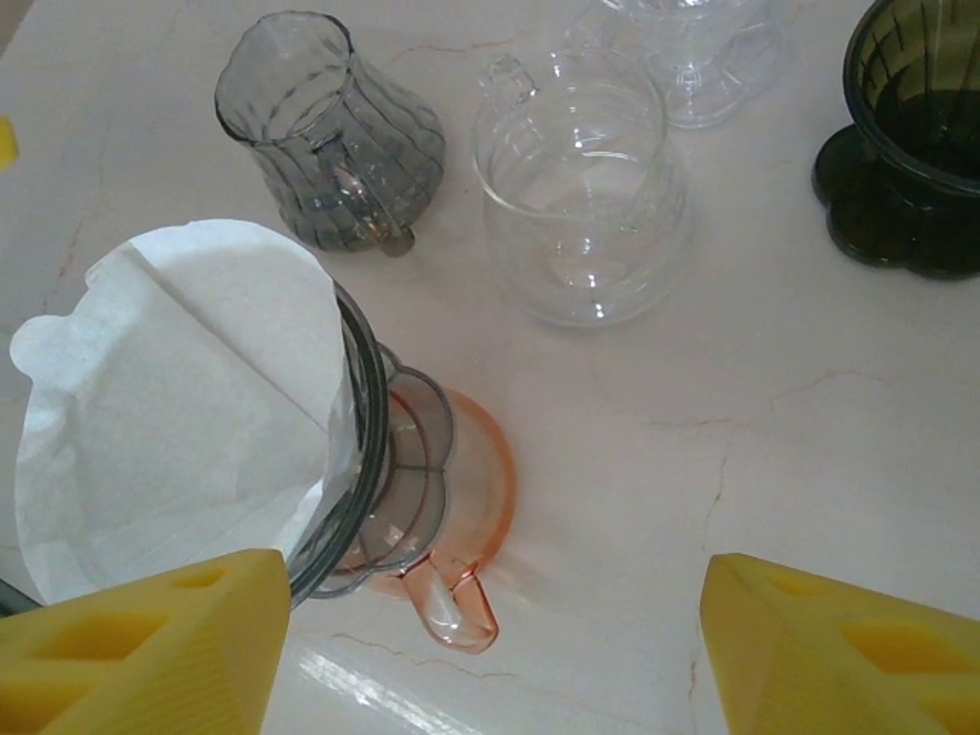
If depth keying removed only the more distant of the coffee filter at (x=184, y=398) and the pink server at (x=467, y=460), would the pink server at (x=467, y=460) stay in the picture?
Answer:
No.
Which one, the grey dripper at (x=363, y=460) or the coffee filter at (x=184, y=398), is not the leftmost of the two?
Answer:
The grey dripper.
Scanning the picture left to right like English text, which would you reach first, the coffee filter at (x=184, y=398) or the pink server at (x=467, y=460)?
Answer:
The coffee filter.
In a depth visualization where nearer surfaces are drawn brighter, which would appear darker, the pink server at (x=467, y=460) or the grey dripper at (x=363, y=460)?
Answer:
The pink server.
